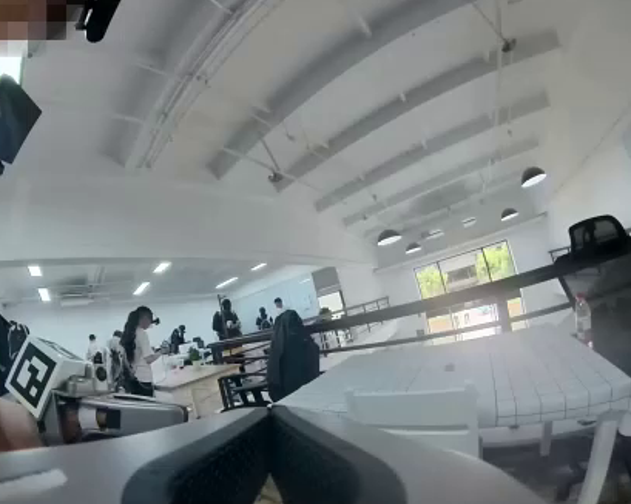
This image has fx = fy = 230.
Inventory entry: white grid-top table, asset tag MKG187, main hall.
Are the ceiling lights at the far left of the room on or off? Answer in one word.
On

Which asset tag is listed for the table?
MKG187

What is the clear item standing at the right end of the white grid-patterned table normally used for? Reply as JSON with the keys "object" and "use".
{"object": "bottle", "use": "holding drinks such as water"}

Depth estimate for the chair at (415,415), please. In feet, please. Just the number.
1.8

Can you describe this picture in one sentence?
A wide-angle view of a bright white room with an arched, beamed ceiling shows a white grid-patterned table behind dark gripper jaws, with several people standing around work tables on the left.

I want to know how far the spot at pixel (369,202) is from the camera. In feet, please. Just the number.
19.6

